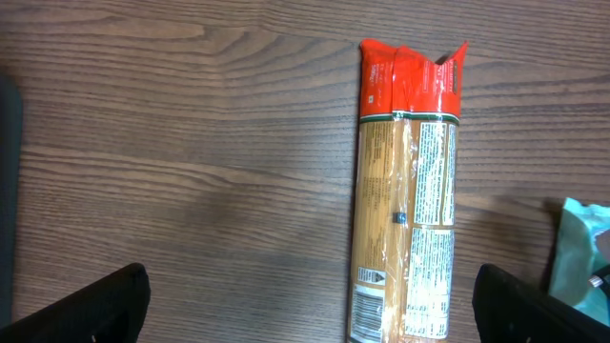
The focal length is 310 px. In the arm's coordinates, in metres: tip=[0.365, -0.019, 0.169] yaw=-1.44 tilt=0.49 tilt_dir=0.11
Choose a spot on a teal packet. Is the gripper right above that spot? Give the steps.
Teal packet: pixel (583, 236)
Where the gripper would land: (303, 216)
Error right in the picture ≈ 0.227 m
Error up in the picture ≈ -0.013 m
Picture right, in the arm's axes = (cos(yaw), sin(yaw)) = (cos(-1.44), sin(-1.44)) = (0.130, -0.991)
Picture up, in the arm's axes = (-sin(yaw), cos(yaw)) = (0.991, 0.130)
Move = error right × picture right + error up × picture up = 0.227 × (0.130, -0.991) + (-0.013) × (0.991, 0.130) = (0.017, -0.227) m
Goal = tip + move = (0.365, -0.019) + (0.017, -0.227) = (0.382, -0.246) m
Distance to move = √(0.017² + (-0.227)²) = 0.228 m
Lined up (within 0.02 m)? 0.228 ≥ 0.02, so no
